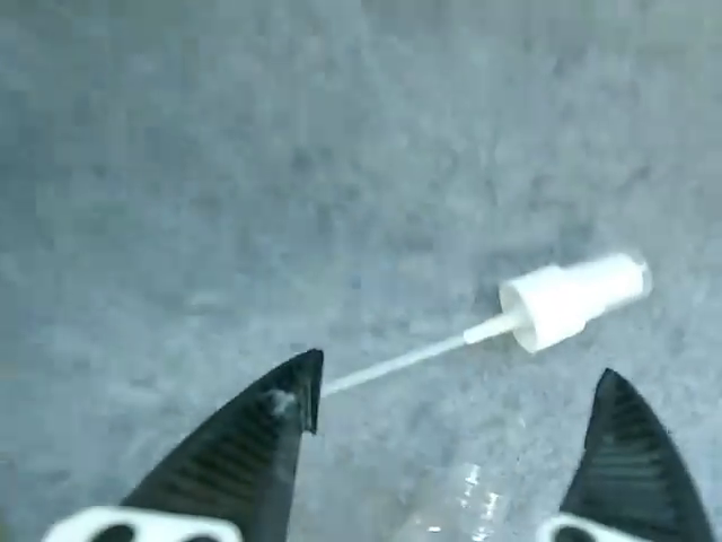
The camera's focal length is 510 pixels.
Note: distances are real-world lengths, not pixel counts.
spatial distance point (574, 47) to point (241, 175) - 10.9cm
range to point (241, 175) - 15.3cm
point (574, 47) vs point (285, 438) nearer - point (285, 438)
